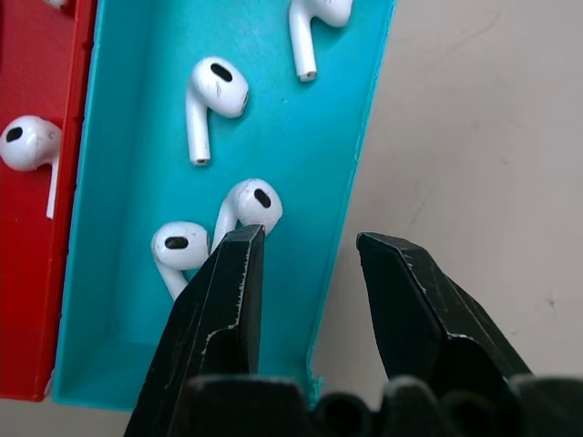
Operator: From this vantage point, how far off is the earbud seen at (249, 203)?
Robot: 10.8 centimeters
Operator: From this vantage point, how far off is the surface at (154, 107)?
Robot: 11.4 centimeters
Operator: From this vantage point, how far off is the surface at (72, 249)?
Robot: 9.0 centimeters
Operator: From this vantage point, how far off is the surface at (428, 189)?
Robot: 11.8 centimeters
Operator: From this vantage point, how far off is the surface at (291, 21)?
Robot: 11.1 centimeters
